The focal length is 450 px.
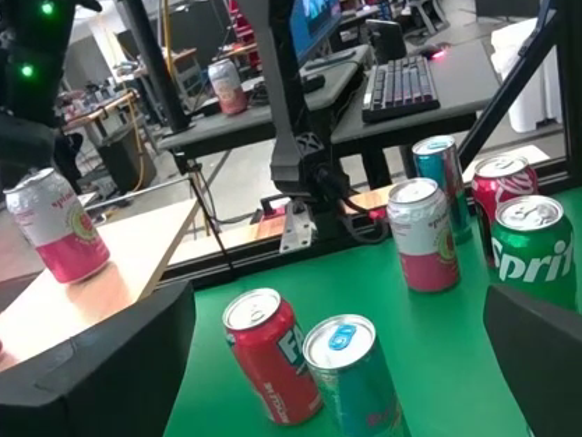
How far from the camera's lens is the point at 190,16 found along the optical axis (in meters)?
4.866

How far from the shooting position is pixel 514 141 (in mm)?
2823

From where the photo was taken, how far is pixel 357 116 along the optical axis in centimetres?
103.2

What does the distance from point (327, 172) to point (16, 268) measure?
3.949 m

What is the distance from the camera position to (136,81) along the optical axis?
501.8cm

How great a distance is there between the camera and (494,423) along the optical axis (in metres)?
0.361

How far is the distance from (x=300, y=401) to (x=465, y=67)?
1.005 metres

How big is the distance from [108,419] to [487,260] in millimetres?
531

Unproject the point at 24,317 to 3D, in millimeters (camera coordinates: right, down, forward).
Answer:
(-283, 105, 481)

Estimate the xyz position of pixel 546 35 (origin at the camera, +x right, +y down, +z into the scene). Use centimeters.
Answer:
(31.1, -22.2, 54.1)

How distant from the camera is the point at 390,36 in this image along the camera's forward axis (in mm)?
1807

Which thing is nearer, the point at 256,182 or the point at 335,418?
the point at 335,418

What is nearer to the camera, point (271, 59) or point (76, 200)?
point (76, 200)

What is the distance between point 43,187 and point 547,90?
2.937m

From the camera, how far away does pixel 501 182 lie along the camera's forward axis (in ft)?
1.518

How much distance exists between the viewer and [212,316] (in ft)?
2.111

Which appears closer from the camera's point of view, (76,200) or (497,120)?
(76,200)

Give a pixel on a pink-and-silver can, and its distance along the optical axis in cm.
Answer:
(56, 226), 48.7 cm
